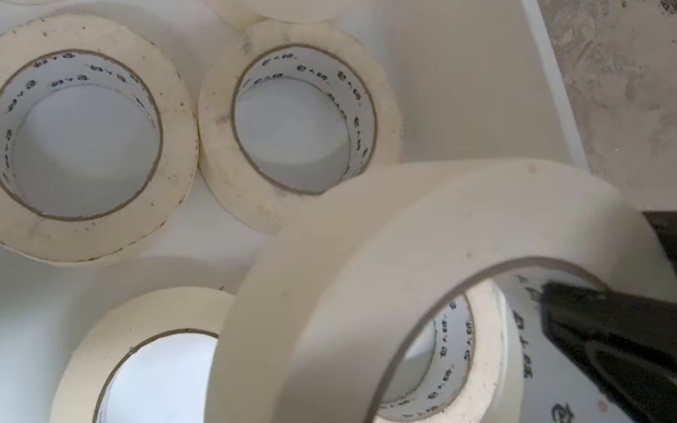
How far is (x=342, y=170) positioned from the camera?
309 millimetres

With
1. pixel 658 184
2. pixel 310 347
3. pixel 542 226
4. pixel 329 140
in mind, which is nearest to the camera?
pixel 310 347

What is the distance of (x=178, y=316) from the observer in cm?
22.9

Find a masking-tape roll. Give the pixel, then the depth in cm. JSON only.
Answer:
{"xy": [385, 226], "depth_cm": 8.8}

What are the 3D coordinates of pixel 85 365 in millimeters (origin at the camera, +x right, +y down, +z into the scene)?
(-113, 64, 212)

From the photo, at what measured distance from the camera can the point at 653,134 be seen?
0.405m

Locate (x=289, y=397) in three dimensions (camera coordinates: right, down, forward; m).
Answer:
(-0.008, 0.028, 0.080)

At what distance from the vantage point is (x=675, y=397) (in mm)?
115

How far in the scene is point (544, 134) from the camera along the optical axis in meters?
0.266

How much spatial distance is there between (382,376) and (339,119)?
24.2 cm

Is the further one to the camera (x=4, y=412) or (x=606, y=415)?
(x=4, y=412)

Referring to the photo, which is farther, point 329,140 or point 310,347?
point 329,140

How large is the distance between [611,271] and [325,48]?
7.96 inches

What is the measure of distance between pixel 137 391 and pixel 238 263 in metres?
0.081

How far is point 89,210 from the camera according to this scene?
0.836ft

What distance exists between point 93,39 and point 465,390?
0.253 meters

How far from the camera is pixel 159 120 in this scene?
0.241 meters

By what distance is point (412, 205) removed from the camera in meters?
0.090
